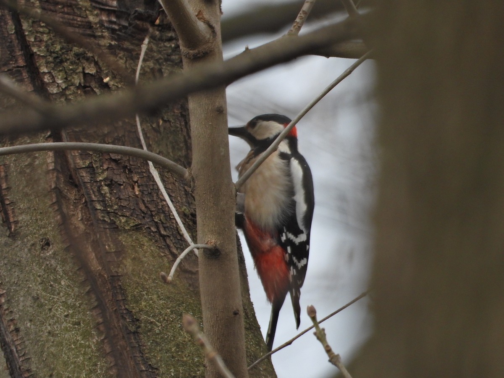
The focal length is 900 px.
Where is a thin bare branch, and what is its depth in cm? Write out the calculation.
Location: (150, 166)
Edge pixels: (144, 38), (197, 254)
Span in pixels = sqrt((197 - 144)^2 + (254 - 38)^2) = 222 px
Actual span: about 19.9 cm
Distance from the camera = focal length * actual span / span in pixels = 900 * 19.9 / 222 = 80.7 cm
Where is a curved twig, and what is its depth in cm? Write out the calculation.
Location: (296, 120)
Edge pixels: (236, 186), (370, 51)
Span in pixels = sqrt((370 - 236)^2 + (186 - 51)^2) = 190 px
Actual span: about 15.3 cm
Distance from the camera = focal length * actual span / span in pixels = 900 * 15.3 / 190 = 72.5 cm
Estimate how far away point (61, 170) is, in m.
0.802
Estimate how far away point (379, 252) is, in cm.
53.8
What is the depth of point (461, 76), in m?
0.529
